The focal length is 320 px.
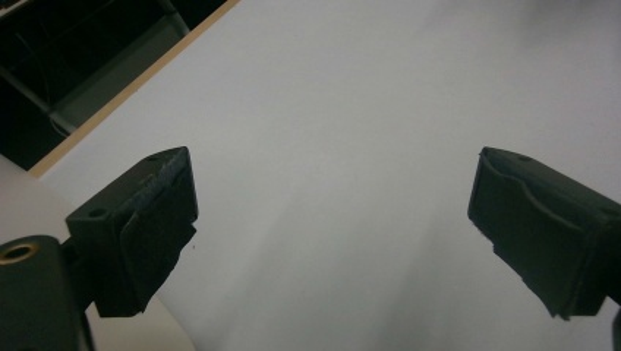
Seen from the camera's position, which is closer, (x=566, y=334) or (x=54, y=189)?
(x=566, y=334)

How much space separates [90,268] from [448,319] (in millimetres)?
125

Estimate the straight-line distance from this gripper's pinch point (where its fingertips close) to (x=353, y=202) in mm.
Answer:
69

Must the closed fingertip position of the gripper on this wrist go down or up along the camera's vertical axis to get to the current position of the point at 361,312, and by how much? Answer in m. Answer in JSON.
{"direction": "down", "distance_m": 0.054}

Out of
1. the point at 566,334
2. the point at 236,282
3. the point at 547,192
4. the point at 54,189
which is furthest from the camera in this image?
the point at 54,189

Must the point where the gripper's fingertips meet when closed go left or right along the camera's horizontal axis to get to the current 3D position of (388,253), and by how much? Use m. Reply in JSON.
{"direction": "right", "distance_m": 0.028}

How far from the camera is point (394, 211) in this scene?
167mm

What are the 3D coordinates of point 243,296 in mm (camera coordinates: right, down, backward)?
(-34, 63, -165)

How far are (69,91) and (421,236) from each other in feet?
5.778

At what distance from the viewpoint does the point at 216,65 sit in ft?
1.207

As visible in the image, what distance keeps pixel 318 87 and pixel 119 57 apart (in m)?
1.659

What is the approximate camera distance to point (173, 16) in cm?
161.6

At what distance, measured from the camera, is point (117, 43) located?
5.132ft

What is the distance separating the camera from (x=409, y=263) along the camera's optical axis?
0.147m

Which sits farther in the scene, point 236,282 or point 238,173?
point 238,173

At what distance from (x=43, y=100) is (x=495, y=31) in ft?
5.398

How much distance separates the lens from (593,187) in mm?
141

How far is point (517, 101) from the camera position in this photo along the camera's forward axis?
0.187m

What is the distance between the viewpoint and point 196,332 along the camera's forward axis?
16.0 cm

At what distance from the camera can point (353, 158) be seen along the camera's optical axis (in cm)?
20.1

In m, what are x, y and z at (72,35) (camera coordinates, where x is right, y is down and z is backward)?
(-1.104, -0.651, -1.468)

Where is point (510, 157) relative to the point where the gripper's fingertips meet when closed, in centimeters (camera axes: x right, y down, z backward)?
(4.3, -1.1, 2.8)

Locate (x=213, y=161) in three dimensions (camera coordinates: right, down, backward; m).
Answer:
(-0.075, -0.010, -0.248)

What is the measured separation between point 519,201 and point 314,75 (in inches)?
9.11

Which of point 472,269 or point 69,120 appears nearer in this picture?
point 472,269

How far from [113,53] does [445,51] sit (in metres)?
1.772

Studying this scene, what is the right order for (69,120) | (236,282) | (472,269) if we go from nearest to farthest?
(472,269) < (236,282) < (69,120)
